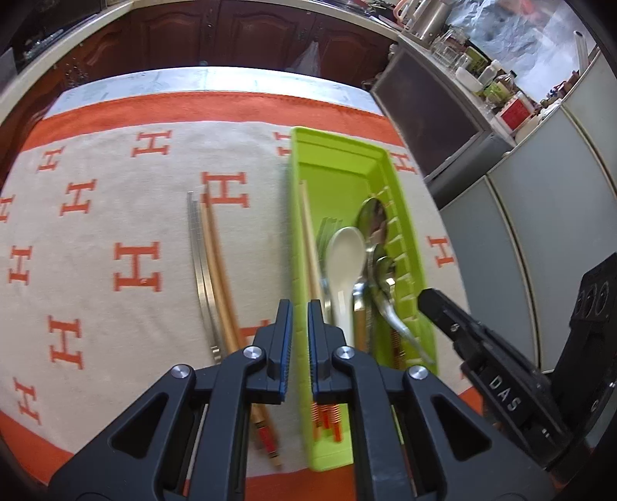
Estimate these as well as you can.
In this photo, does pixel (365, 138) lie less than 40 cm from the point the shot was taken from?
Yes.

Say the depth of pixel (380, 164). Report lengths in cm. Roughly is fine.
I'd estimate 26 cm.

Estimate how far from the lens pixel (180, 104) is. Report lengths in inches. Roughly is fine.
Estimated at 10 in.

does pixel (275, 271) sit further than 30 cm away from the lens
No.

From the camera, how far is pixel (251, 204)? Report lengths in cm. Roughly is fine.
22 cm or so.

